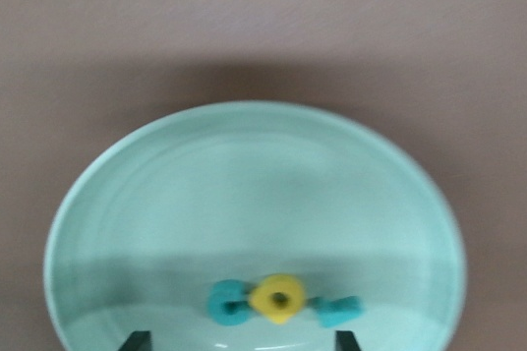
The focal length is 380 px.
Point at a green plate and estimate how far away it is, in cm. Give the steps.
Pixel: (243, 191)
Endpoints: (45, 266), (464, 266)
Size in the image = 464 − 45 = 419 px
Actual size ≈ 19.1 cm
Depth = focal length × actual size / size in the image = 380 × 19.1 / 419 = 17.3 cm
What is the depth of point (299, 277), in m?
0.20
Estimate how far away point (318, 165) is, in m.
0.17
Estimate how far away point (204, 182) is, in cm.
17.8
